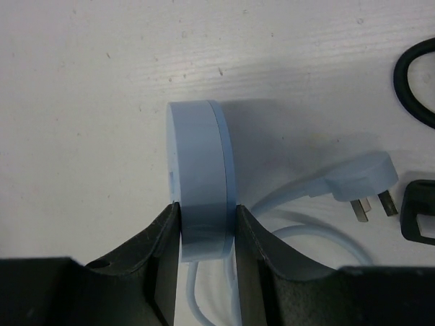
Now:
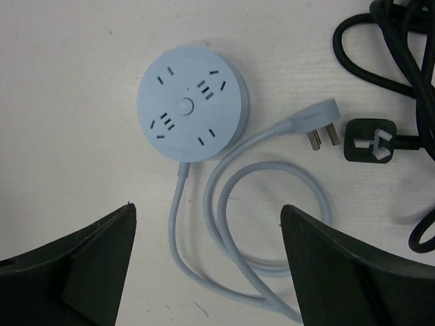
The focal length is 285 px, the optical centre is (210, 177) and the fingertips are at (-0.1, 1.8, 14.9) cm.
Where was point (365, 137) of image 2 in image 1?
[433, 213]
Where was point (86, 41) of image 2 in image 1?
[82, 64]
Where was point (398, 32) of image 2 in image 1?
out of view
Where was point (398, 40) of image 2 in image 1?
out of view
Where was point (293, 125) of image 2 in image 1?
[331, 189]
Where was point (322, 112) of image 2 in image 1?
[373, 176]
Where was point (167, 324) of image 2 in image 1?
out of view
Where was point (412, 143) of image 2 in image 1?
out of view
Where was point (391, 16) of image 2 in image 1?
out of view
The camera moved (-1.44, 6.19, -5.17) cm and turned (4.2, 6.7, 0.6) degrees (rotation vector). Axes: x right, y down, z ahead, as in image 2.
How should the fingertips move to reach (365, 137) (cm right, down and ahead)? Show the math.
Match in image 1: (433, 213)
Lens distortion: small
With the camera's turn undone = (433, 213) rotated by (-4.2, -6.7, -0.6) degrees = (386, 229)
Parallax in y = 229 − 137 = 92 px
Pixels from centre = 229 − 177 = 52 px
Depth = (focal length × move down − pixels from centre × move ahead) ÷ parallax = (285 × 6.19 − 52 × (-5.17)) ÷ 92 = (1764.15 − (-268.84)) ÷ 92 = 2032.99 ÷ 92 = 22.1 cm
Right of the camera = (x − centre x) × depth ÷ focal length = (365 − 210) × 22.1 ÷ 285 = 12.0 cm
Down from the camera = (y − centre y) × depth ÷ focal length = (137 − 177) × 22.1 ÷ 285 = -3.1 cm
Offset = (right, down, depth) − fingertips = (12.0, -3.1, 22.1) − (-0.1, 1.8, 14.9) = (12.1, -4.9, 7.2) cm
Between the fingers? no
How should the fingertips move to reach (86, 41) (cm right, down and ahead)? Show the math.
Match in image 1: (82, 64)
Lens distortion: small
With the camera's turn undone = (82, 64) rotated by (-4.2, -6.7, -0.6) degrees = (43, 83)
Parallax in x = 43 − 86 = -43 px
Pixels from centre = 43 − 210 = -167 px
Depth = (focal length × move right − pixels from centre × move ahead) ÷ parallax = (285 × (-1.44) − (-167) × (-5.17)) ÷ (-43) = (-410.4 − 863.39) ÷ (-43) = -1273.79 ÷ (-43) = 29.6 cm
Right of the camera ≈ -13.1 cm
Down from the camera ≈ -14.3 cm
Offset = (right, down, depth) − fingertips = (-13.1, -14.3, 29.6) − (-0.1, 1.8, 14.9) = (-13.0, -16.1, 14.7) cm
Between the fingers? no
